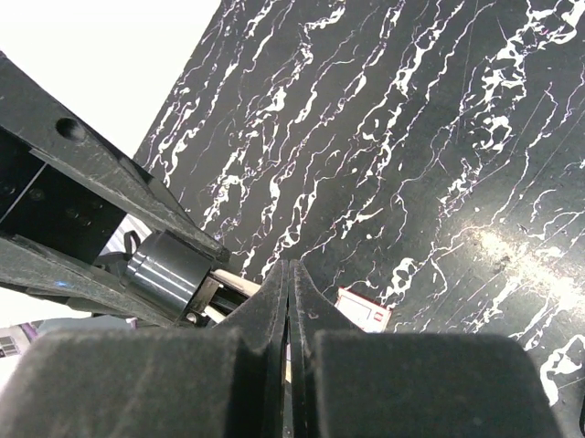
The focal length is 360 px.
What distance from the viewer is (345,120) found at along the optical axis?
0.491 m

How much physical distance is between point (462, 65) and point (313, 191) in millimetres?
240

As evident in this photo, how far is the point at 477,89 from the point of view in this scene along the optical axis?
418mm

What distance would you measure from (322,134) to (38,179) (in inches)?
15.60

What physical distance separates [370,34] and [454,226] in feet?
0.956

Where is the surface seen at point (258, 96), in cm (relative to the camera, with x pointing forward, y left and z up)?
(57.1, 5.5, 20.2)

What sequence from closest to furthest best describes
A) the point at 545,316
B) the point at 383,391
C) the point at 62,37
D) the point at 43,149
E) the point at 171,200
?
1. the point at 383,391
2. the point at 43,149
3. the point at 171,200
4. the point at 545,316
5. the point at 62,37

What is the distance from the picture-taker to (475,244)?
0.393m

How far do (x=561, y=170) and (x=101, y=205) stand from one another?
42.2 cm

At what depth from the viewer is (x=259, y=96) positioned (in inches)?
22.47

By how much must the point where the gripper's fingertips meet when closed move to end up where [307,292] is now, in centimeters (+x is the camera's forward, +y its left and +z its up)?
(-4.2, -0.6, -0.1)

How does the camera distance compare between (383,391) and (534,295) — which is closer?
(383,391)

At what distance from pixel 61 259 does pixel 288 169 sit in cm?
40.8

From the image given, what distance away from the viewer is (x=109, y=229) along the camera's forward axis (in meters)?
0.190

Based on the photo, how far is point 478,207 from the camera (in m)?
0.398

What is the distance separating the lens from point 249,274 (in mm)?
526

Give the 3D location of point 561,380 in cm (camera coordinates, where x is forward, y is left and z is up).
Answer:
(34.0, -25.8, -15.2)

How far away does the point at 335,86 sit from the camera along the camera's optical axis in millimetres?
508

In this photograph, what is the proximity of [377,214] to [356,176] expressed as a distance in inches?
2.32

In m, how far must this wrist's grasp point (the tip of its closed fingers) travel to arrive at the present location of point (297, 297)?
0.048

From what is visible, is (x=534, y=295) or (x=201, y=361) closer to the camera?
(x=201, y=361)

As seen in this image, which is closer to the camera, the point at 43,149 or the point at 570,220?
the point at 43,149

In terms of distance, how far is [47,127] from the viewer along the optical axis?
133 mm

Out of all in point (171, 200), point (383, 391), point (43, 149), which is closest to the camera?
point (383, 391)

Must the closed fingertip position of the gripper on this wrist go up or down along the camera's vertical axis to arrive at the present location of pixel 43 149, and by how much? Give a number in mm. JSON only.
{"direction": "up", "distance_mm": 47}

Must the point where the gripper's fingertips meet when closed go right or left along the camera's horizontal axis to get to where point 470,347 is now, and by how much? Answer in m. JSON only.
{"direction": "right", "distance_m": 0.018}

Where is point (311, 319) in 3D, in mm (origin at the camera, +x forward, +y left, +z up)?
(86, -4, -23)
